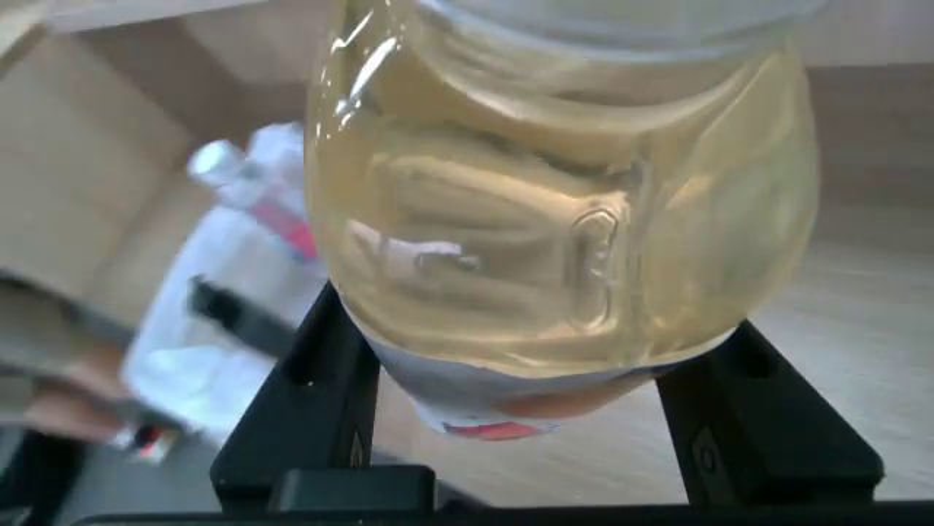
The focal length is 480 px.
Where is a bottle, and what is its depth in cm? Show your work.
Position in the image: (251, 190)
Opposite edges: (249, 214), (275, 176)
Size in the image = √((275 - 249)² + (214 - 176)²) = 46 px
Real size ≈ 4.7 cm
Depth = focal length × real size / size in the image = 480 × 4.7 / 46 = 49.0 cm
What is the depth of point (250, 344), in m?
0.47
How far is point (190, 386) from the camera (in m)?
0.44
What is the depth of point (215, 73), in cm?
83.9
